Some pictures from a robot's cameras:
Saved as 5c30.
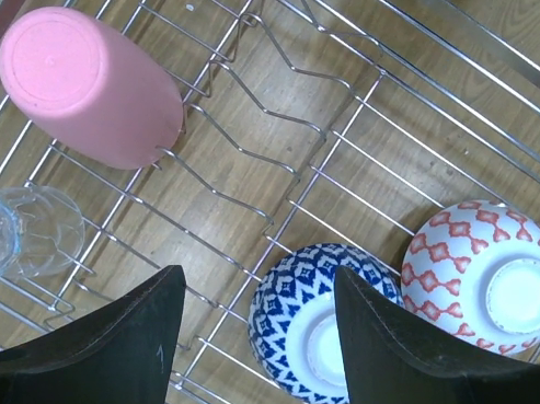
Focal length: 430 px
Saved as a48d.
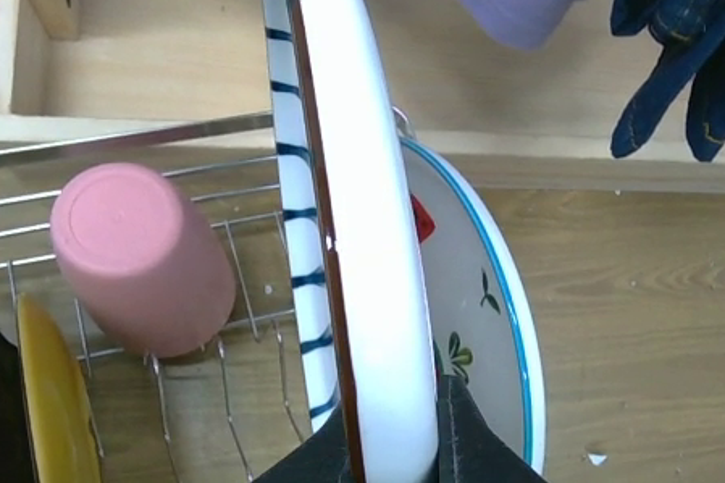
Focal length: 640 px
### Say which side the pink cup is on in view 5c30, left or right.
Left.

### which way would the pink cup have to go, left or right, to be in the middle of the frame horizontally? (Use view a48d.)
Right.

